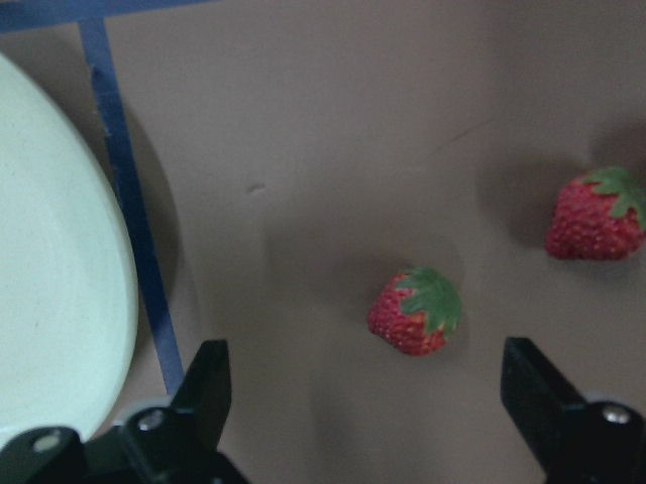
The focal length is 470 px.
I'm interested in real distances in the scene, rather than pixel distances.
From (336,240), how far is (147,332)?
90mm

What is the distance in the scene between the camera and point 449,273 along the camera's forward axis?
18.8cm

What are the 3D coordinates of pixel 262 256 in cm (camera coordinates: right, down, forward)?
(-2.7, 0.6, 18.9)

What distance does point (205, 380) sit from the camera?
11.9cm

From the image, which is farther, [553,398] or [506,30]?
[506,30]

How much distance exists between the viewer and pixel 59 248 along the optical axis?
0.599 ft

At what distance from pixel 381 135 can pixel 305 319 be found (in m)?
0.080

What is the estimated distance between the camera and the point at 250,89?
170 mm

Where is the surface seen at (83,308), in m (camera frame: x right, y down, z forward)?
(-0.098, 0.027, 0.187)

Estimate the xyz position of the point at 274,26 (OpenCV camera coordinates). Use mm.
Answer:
(-20, -74, 164)

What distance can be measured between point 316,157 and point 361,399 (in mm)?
107

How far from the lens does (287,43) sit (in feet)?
0.543

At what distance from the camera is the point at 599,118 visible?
168mm

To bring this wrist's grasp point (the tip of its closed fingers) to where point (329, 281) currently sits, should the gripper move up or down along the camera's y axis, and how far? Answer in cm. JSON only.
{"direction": "up", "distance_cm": 2.2}

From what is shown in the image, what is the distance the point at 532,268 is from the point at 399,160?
0.068 metres

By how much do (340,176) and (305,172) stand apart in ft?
0.044

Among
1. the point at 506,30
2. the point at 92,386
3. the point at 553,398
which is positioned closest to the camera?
the point at 553,398

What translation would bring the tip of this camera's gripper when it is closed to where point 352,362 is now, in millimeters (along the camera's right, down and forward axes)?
(-2, 14, 43)

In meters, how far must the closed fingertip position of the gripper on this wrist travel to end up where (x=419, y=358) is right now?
0.050

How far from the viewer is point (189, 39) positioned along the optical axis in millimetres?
166

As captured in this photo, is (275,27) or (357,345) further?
(357,345)

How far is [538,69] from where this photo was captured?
0.538ft

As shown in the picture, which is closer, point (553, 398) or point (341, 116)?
point (553, 398)

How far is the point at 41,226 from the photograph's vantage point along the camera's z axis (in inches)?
7.14

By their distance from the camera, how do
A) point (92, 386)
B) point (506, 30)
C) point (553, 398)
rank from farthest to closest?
point (92, 386)
point (506, 30)
point (553, 398)

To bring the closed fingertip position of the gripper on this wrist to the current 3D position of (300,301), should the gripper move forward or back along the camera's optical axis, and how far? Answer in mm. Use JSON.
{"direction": "forward", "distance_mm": 35}

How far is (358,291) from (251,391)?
6.7 cm
